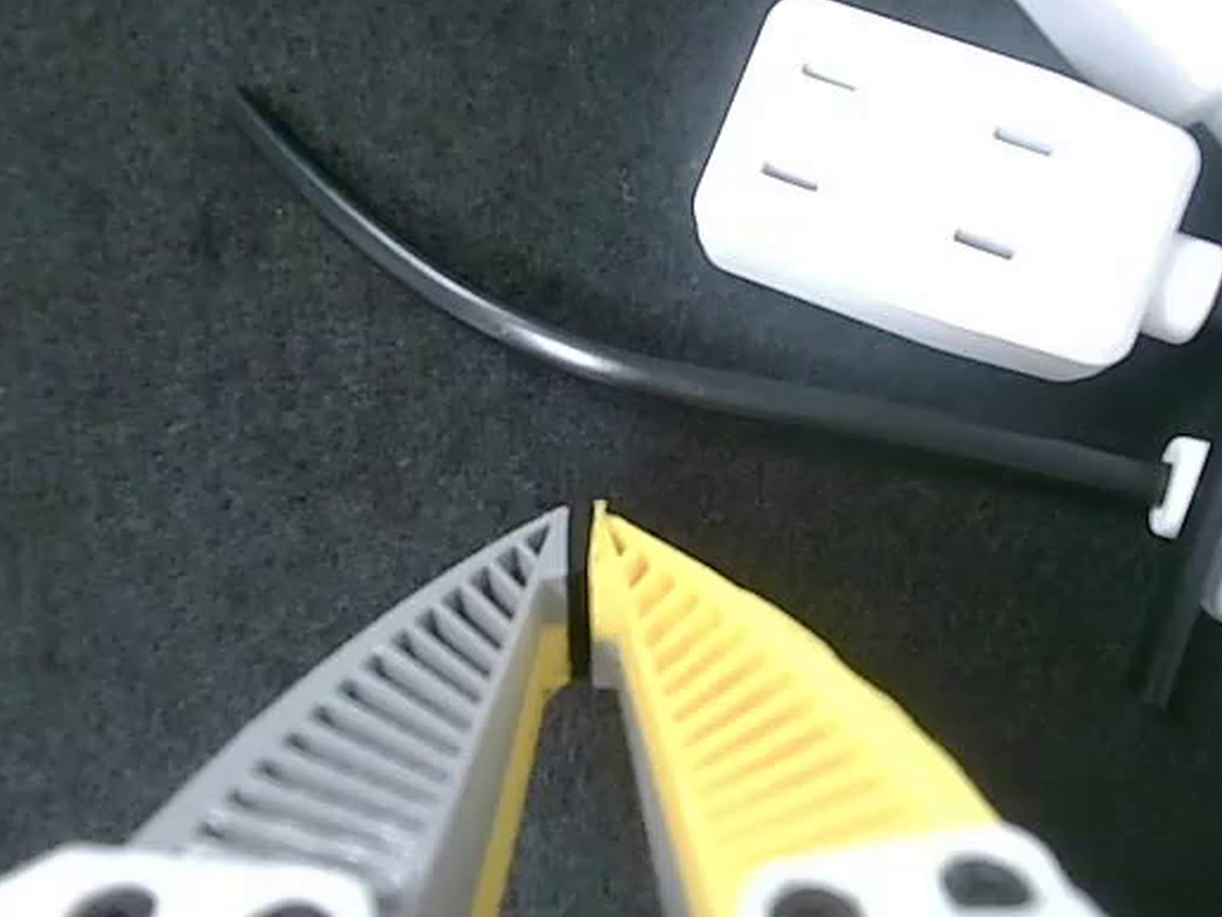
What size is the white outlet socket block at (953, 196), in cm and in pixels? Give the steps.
Physical size ≈ 5.7 cm
Opposite edges: (725, 120), (1220, 285)
Apparent size = sqrt((1220 - 725)^2 + (285 - 120)^2) = 522 px
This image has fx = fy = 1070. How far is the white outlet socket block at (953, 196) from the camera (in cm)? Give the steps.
Distance = focal length * physical size / apparent size = 1070 * 5.7 / 522 = 11.7 cm
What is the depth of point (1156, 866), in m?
0.127
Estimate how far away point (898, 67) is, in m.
0.118
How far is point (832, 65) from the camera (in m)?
0.119
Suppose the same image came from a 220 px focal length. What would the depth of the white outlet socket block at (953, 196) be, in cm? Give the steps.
Distance = focal length * physical size / apparent size = 220 * 5.7 / 522 = 2.4 cm
